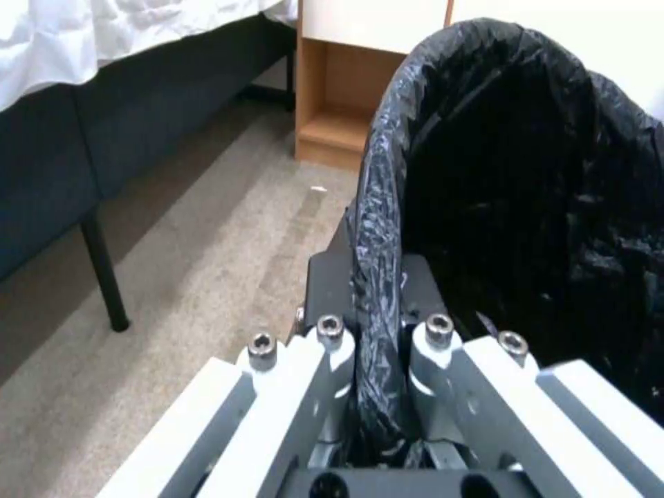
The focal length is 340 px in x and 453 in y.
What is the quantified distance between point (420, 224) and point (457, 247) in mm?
34

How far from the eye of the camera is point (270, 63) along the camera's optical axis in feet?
3.388

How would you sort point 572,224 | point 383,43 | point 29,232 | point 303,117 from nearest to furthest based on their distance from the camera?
point 572,224
point 29,232
point 383,43
point 303,117

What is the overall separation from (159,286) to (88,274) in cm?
14.4

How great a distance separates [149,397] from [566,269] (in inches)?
21.60

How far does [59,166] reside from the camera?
0.410m

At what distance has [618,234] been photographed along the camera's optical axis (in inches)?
7.52

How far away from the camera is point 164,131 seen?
0.598 metres

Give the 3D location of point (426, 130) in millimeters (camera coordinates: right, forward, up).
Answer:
(46, 162, 42)

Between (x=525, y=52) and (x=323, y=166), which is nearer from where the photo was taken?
(x=525, y=52)

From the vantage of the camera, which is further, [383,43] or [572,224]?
[383,43]

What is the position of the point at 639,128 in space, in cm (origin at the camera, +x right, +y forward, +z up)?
(15.8, 17.1, 4.6)

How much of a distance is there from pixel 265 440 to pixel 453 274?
18.7cm

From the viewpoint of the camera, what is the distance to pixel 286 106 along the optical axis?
1377mm

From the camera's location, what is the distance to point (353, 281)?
10.6cm

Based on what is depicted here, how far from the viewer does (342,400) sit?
0.089 metres

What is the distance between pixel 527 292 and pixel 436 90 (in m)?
0.129

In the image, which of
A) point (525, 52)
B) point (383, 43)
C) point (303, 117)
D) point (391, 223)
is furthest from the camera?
point (303, 117)

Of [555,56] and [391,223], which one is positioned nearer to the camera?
[391,223]

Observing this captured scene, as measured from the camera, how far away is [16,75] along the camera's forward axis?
0.301 metres

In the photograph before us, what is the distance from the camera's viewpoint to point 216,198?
2.938ft

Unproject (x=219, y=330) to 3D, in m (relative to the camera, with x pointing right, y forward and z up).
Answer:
(-0.200, 0.612, -0.112)

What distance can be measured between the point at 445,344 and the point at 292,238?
72.9 centimetres
